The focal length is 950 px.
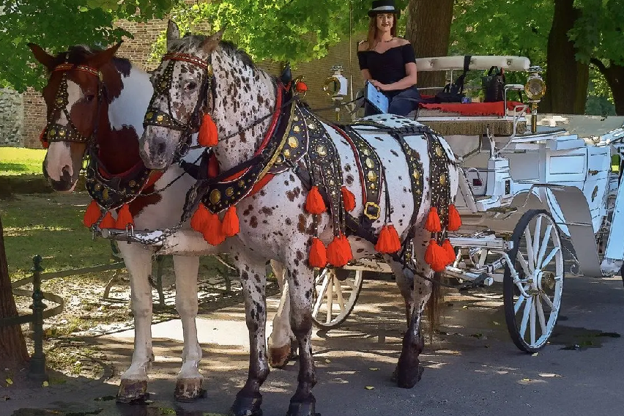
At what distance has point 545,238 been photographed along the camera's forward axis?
8.17 m

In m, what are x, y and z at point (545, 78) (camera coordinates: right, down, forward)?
(4.58, -2.55, 18.73)

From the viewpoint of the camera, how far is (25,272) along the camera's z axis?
11576mm

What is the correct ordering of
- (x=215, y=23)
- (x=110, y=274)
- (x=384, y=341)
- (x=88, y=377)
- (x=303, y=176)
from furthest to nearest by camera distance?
(x=215, y=23) → (x=110, y=274) → (x=384, y=341) → (x=88, y=377) → (x=303, y=176)

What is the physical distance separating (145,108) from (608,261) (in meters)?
5.22

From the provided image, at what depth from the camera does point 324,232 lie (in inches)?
239

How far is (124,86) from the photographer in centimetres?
607

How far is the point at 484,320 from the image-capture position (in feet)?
30.7

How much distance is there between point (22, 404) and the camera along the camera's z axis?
6.29 metres

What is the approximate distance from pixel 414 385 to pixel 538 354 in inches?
60.8

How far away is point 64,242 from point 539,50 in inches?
491

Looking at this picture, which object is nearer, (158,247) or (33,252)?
(158,247)

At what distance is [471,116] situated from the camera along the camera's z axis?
8.14 m

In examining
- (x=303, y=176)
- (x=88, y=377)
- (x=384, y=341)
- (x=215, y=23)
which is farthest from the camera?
(x=215, y=23)

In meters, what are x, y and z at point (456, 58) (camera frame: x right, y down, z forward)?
(1.33, -1.37, 8.74)

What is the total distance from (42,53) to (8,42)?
10.0m

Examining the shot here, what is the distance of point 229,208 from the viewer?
557 cm

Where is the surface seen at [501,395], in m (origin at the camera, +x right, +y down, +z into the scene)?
(1.32, 1.31, 6.68)

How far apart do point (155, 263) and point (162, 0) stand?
4.34m

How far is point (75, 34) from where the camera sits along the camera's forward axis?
13.0m

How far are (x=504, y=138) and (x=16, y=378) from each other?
4376mm

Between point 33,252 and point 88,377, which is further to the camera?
point 33,252

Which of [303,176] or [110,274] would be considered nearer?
[303,176]
